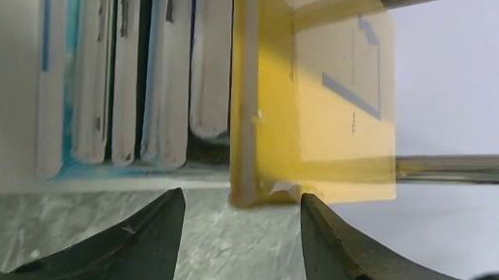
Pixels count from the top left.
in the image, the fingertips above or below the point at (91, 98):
below
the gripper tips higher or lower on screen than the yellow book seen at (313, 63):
lower
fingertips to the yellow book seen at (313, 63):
0.07 metres
